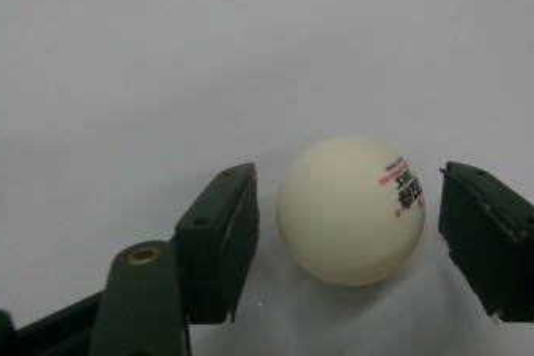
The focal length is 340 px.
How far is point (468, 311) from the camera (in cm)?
10.3
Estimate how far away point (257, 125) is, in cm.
13.0
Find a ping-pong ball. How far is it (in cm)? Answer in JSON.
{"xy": [350, 196], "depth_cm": 7.8}
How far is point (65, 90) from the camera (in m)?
0.129
